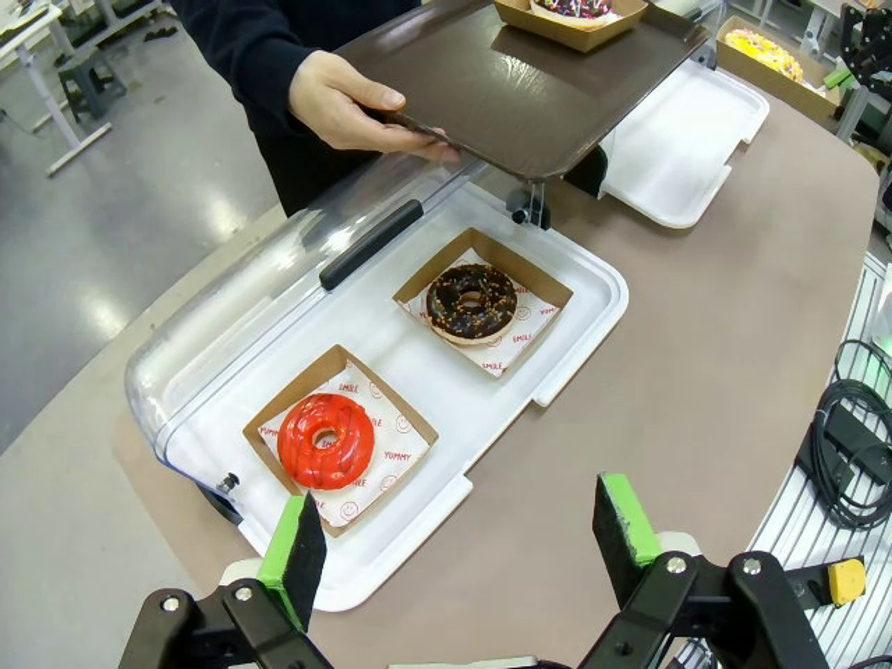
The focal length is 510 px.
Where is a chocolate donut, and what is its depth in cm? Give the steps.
Location: (471, 298)
Edges: (426, 308), (515, 300)
Span in the image = sqrt((515 - 426)**2 + (308 - 300)**2) = 89 px
Real span ~ 9.1 cm
Distance = focal length * real span / span in the image = 510 * 9.1 / 89 = 52.1 cm
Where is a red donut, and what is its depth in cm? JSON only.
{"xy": [321, 467], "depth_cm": 42.6}
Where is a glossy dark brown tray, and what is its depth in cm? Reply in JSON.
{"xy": [527, 103], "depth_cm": 39.6}
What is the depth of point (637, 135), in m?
0.67
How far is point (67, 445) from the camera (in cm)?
129.8
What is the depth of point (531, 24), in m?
0.46
